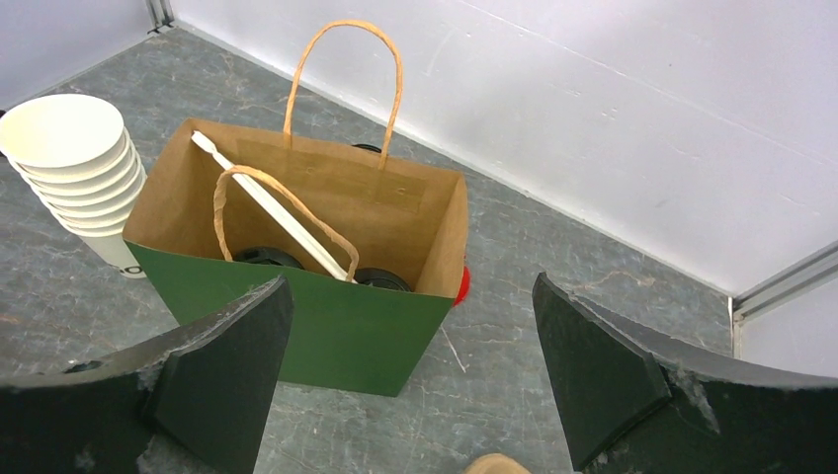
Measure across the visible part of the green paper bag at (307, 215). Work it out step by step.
Physical span ≈ 25.4 cm
Endpoints: (248, 127), (411, 371)
Span in the image = √((411 − 248)² + (371 − 127)²) = 293 px
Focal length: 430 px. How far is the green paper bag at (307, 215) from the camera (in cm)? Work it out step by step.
Distance = focal length × physical span ÷ span in the image = 430 × 25.4 ÷ 293 = 37.3 cm
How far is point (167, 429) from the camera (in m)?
0.07
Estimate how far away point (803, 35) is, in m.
0.45
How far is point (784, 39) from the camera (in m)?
0.46
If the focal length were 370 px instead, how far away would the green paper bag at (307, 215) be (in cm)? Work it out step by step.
Distance = focal length × physical span ÷ span in the image = 370 × 25.4 ÷ 293 = 32.1 cm
